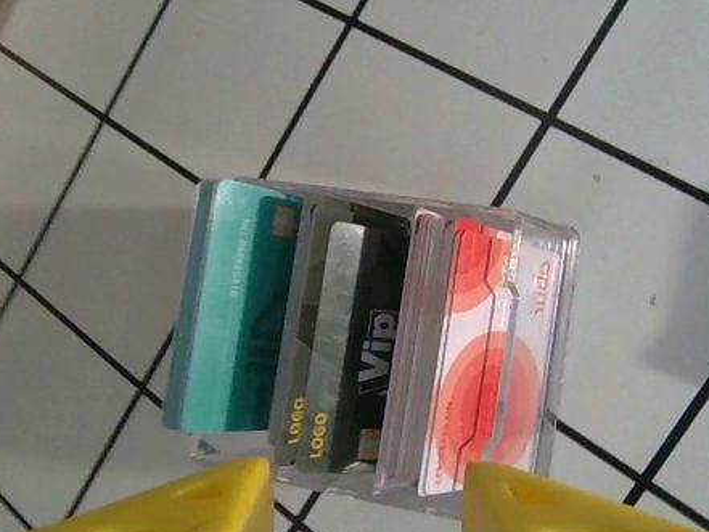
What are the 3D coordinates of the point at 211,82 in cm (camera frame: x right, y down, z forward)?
(-7.0, -8.9, 30.9)

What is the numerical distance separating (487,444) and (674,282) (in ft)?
0.300

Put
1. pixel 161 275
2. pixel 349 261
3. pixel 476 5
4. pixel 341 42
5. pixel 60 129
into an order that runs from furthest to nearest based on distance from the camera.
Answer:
1. pixel 60 129
2. pixel 161 275
3. pixel 341 42
4. pixel 476 5
5. pixel 349 261

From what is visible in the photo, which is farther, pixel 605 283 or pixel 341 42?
pixel 341 42

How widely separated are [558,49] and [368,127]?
0.084m

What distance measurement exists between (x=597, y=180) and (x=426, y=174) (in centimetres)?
6.8

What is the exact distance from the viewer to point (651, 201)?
9.28 inches

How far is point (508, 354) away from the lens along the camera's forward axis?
0.220 meters

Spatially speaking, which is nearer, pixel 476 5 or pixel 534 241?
pixel 534 241

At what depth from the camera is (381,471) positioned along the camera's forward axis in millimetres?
207

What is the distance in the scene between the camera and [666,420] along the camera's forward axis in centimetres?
22.8

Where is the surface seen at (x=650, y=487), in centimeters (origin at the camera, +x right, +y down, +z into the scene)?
(10.7, 8.0, 22.8)

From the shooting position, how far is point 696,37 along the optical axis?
0.235 meters

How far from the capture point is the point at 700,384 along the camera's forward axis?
0.225m

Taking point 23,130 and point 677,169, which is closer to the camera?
point 677,169

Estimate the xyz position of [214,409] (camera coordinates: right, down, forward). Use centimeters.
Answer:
(-4.7, 4.8, 21.6)

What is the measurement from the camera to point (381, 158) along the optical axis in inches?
10.82

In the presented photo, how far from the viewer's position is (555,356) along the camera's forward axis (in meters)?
0.239

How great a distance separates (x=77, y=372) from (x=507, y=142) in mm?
238

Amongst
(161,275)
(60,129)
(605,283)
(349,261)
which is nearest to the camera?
(349,261)

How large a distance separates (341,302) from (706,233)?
0.135 m

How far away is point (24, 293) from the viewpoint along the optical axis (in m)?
0.341

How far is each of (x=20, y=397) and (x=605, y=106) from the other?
0.318m
